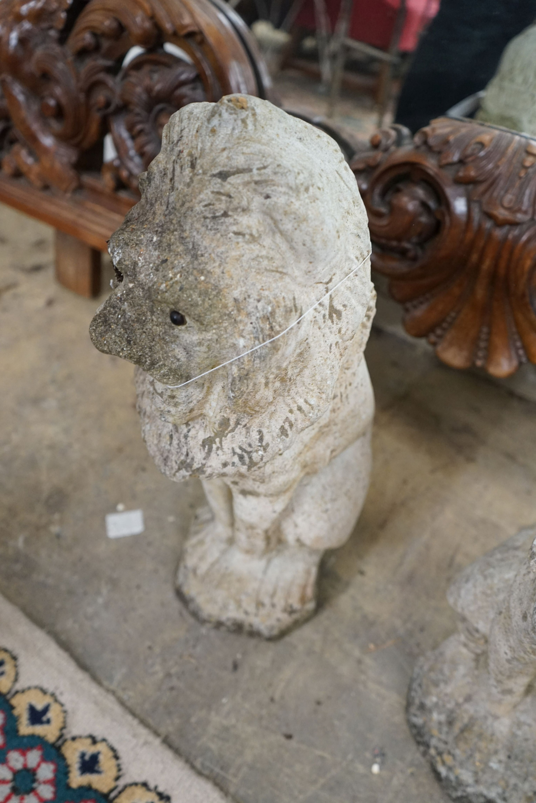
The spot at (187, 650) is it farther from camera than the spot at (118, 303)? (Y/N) Y.
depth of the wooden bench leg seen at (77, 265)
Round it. 69 in.
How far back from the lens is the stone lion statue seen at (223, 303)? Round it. 34 in.
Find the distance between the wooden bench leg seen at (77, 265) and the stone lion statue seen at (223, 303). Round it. 38 in.
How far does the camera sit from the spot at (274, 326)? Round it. 34 in.
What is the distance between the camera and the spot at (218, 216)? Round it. 33 in.
